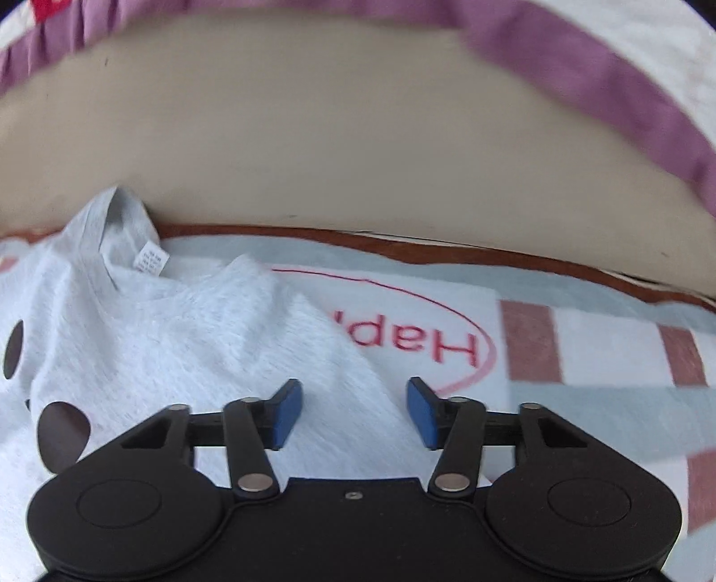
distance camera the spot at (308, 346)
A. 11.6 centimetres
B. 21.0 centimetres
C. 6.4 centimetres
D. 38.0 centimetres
B. 21.0 centimetres

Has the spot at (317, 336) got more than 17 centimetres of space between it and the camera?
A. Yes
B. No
A. Yes

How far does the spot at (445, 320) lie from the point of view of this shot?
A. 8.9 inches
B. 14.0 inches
A. 8.9 inches

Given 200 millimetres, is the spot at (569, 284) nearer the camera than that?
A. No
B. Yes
A. No

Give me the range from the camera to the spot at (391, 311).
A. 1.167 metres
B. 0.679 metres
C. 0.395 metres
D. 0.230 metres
D. 0.230 metres

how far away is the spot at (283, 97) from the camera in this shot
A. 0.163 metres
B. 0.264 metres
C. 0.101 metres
A. 0.163 metres

